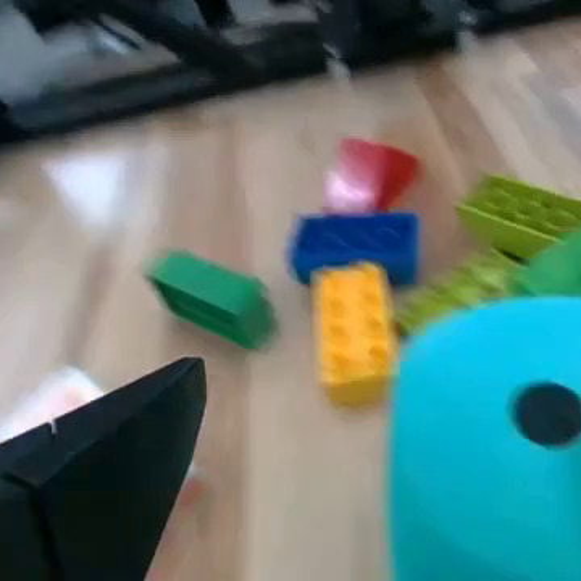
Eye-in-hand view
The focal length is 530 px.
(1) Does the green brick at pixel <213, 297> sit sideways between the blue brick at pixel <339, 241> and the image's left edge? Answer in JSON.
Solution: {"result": "yes"}
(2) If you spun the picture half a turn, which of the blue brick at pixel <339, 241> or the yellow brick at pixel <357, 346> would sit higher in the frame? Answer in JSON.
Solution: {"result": "the yellow brick"}
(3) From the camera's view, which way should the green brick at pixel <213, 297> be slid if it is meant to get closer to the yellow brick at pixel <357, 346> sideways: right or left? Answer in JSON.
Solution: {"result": "right"}
